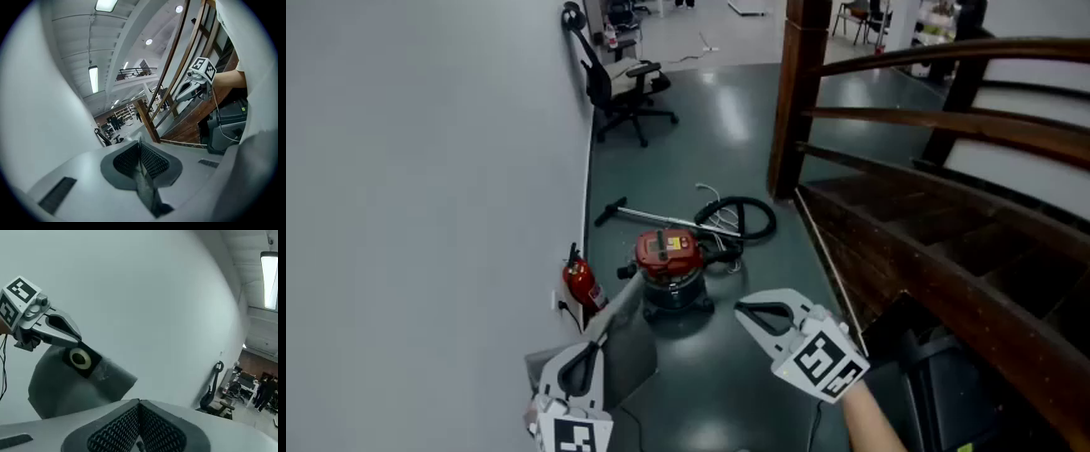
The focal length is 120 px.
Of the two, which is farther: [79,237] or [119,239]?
[119,239]

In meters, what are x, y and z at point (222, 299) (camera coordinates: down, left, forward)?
(-0.525, -1.055, 1.311)

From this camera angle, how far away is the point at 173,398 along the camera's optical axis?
4.563ft

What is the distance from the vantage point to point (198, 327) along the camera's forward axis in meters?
1.182

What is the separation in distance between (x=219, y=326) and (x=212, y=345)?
285 millimetres

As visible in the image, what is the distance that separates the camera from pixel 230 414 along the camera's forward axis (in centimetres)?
140.8

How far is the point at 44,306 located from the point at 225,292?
5.954 ft

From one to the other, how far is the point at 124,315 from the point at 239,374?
5.719m

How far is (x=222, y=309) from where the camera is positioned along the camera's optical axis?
4.564ft

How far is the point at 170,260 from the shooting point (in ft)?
2.487

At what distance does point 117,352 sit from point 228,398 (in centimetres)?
235.8

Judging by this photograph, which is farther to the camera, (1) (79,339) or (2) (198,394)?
(2) (198,394)

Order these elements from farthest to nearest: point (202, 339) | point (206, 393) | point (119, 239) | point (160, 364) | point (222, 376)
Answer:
point (222, 376) > point (206, 393) > point (202, 339) > point (160, 364) > point (119, 239)

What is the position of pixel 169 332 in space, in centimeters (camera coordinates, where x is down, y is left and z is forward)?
(-6.9, -24.7, 97.2)

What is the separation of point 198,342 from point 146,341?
743 millimetres

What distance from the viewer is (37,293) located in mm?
203

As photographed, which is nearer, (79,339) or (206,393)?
(79,339)

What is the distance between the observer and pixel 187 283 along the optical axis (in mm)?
908

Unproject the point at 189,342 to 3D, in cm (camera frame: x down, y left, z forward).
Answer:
(2.1, -51.2, 117.9)

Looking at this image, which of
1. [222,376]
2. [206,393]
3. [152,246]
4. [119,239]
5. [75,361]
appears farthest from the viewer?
[222,376]

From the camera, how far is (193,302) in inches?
40.01

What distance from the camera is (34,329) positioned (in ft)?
0.622

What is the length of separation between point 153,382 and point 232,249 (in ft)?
6.141
